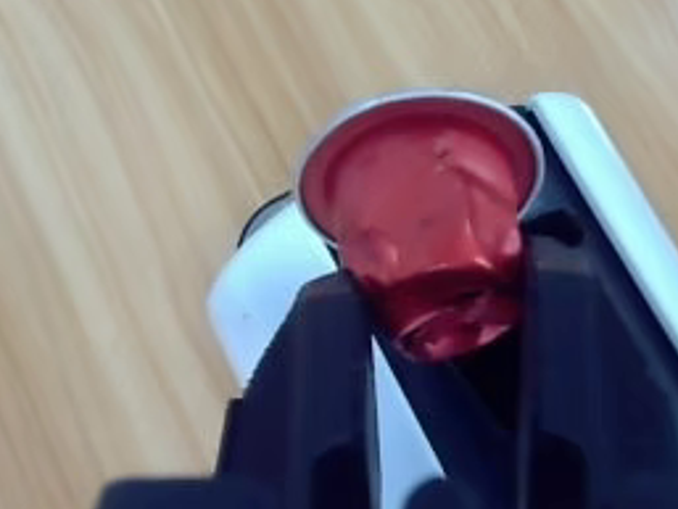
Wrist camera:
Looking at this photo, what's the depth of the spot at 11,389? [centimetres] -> 35.1 cm.
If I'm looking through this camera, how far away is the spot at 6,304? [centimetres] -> 36.2 cm.
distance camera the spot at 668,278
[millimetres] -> 146 mm.
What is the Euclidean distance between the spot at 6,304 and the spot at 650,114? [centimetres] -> 31.8 cm.
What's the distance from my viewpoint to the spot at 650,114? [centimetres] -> 38.9 cm.
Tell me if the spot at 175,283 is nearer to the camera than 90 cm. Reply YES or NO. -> YES.
